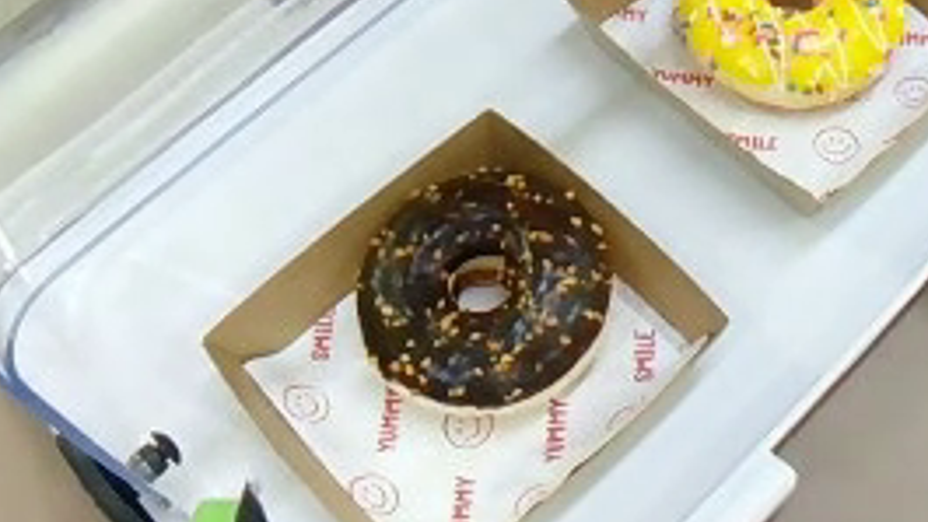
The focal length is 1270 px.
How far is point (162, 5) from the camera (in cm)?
33.3
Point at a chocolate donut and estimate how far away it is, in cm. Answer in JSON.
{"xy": [492, 229], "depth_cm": 46.3}
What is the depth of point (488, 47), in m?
0.54
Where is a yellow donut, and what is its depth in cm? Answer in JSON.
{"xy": [793, 5], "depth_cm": 51.9}
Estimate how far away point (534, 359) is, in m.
0.43
